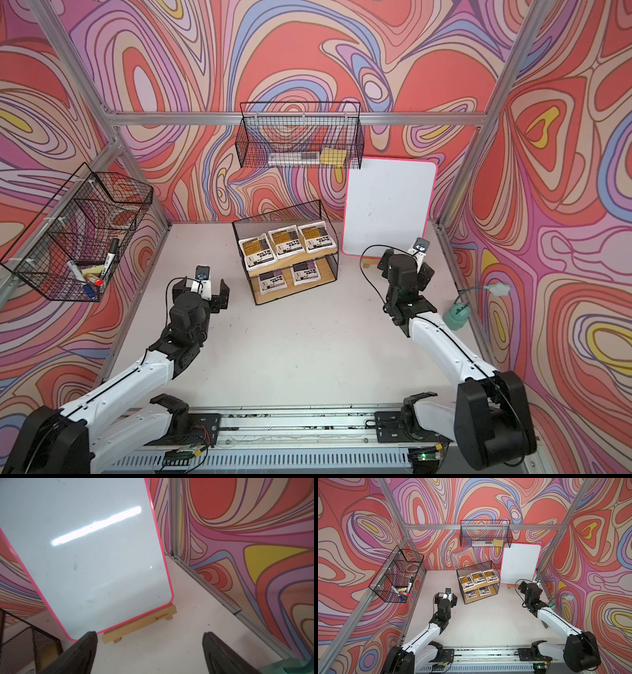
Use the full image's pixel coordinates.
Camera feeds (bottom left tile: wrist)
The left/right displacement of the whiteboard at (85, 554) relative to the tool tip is 5.7 in to the left.
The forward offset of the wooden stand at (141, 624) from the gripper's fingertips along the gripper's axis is 5.6 in.
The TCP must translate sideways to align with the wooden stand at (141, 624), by 1.2 in to the left.
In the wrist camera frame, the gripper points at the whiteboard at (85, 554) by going up.
